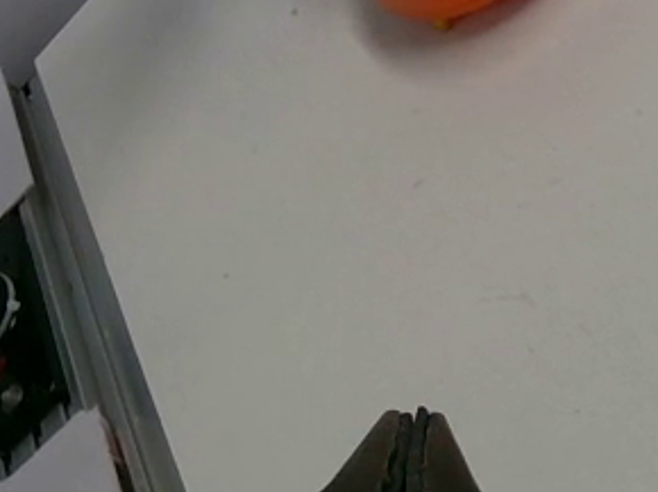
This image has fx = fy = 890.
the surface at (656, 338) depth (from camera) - 35.0 centimeters
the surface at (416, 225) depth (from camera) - 46.4 centimeters
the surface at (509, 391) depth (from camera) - 38.4 centimeters
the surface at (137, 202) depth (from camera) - 64.0 centimeters
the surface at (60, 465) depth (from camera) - 56.0 centimeters
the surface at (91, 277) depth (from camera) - 63.7 centimeters
